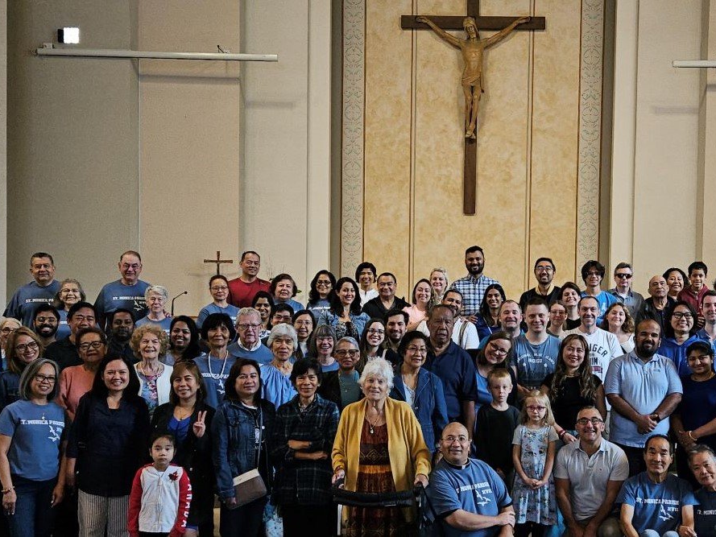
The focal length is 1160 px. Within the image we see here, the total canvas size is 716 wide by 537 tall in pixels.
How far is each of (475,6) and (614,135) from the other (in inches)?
69.1

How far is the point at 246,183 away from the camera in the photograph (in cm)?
1056

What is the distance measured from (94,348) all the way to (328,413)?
3.90 ft

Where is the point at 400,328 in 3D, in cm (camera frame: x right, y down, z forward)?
(23, 32, 618)

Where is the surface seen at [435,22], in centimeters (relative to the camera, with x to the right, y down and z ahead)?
(71, -224, 1061)

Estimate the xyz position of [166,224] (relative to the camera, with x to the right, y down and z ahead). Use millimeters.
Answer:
(-1703, -395, 10558)

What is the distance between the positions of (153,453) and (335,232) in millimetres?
5681

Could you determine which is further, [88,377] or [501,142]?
[501,142]

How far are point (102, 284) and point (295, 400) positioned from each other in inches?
212

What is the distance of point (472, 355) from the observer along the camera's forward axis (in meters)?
6.36

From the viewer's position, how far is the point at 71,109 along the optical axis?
10.5 m

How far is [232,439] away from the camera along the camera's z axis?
5.44 m

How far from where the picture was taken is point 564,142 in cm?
1063

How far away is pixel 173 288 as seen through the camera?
34.6 ft

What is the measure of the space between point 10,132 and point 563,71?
499cm

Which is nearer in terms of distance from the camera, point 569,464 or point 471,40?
point 569,464

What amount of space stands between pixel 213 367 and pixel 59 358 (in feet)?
2.68

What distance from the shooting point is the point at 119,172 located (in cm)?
1050

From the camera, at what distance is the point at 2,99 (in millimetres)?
9999

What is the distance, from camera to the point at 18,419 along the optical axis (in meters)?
5.50
